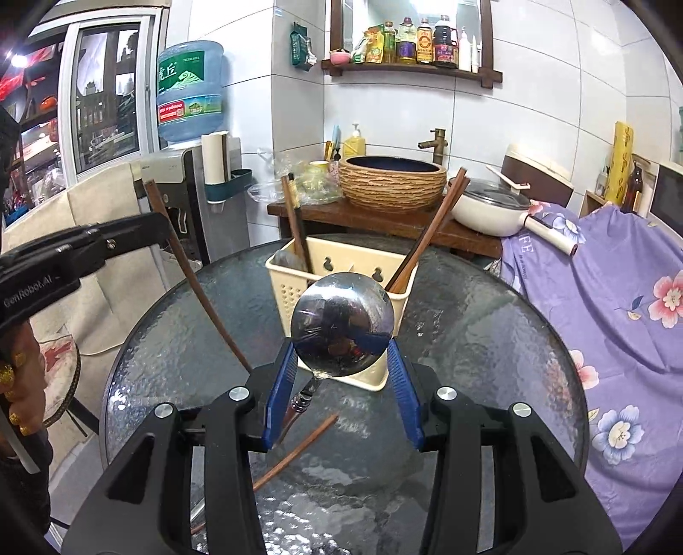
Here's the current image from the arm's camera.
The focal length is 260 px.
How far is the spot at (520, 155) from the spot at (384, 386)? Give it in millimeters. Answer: 890
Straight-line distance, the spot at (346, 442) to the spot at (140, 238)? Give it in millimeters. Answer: 270
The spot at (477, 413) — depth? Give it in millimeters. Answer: 64
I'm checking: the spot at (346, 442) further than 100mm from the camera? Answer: yep
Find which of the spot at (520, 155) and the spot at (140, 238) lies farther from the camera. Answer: spot at (520, 155)
